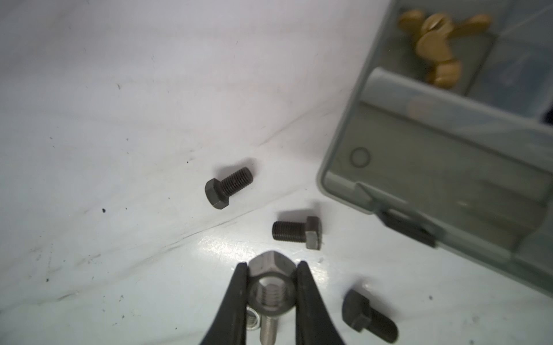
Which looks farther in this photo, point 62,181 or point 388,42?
point 62,181

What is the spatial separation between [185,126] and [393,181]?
187 millimetres

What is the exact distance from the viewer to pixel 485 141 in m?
0.13

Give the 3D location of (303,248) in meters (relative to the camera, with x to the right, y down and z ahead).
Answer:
(0.029, 0.069, 0.173)

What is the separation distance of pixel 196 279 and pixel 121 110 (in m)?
0.18

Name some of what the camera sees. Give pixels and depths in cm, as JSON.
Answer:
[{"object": "silver threaded screw", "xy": [267, 328], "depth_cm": 17.7}, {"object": "shiny silver hexagonal nut", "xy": [254, 288], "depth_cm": 8.1}]

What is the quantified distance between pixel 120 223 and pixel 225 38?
215mm

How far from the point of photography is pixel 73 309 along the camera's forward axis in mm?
246

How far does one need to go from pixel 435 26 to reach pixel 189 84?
0.19 meters

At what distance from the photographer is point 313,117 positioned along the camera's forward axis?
16.1 cm

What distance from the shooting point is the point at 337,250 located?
16.7 cm

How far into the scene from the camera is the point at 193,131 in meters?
0.19

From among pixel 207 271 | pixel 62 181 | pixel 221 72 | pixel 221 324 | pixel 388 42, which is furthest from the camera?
pixel 62 181

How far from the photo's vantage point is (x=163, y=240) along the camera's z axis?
0.20 meters

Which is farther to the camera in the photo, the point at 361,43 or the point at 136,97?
the point at 136,97

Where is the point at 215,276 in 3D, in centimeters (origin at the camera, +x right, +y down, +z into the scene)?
(-5.5, 10.4, 19.5)

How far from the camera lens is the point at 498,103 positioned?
13.1 cm

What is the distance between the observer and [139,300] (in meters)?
0.22
